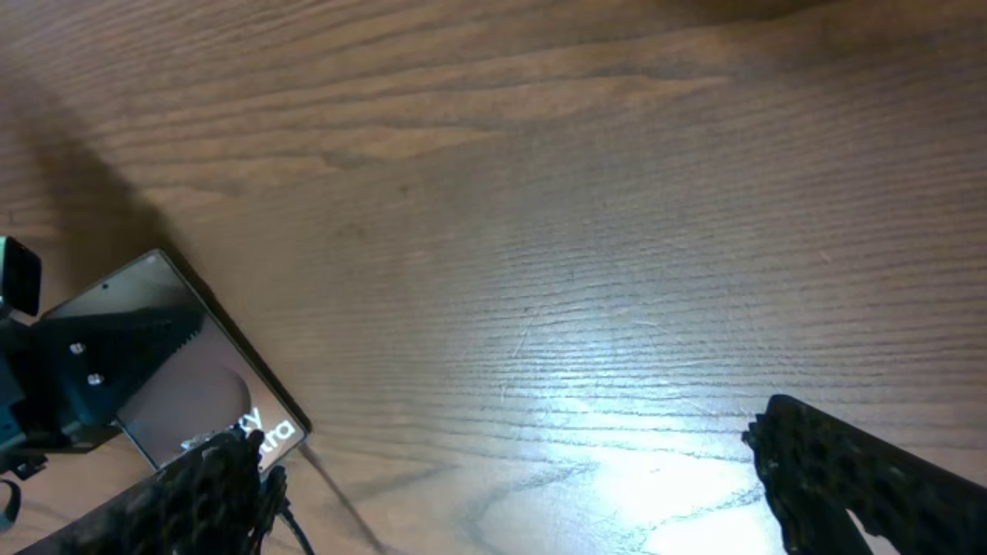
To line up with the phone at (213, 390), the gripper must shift left.
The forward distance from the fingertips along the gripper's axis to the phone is 184 mm.
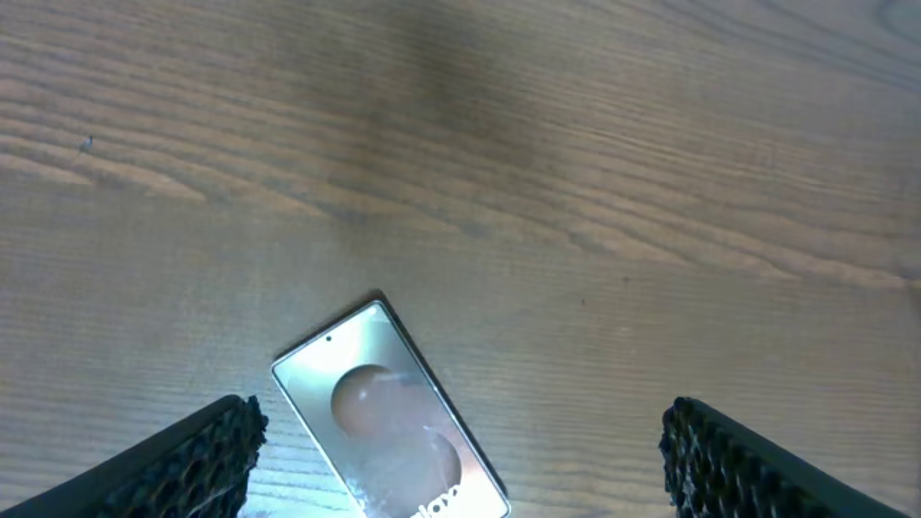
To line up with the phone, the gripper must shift left.
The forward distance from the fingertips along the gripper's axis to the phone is 151 mm.
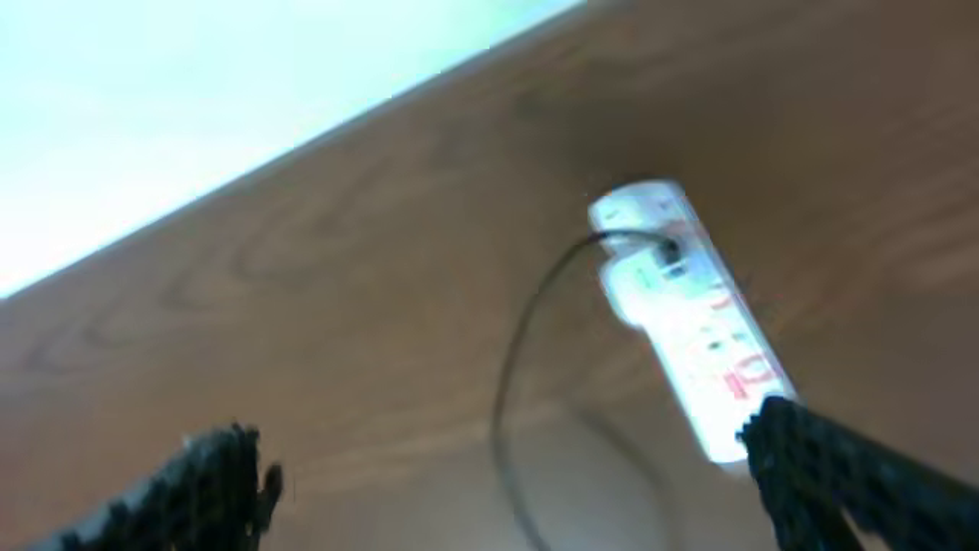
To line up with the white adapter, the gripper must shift right.
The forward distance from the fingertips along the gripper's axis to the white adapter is 226 mm.
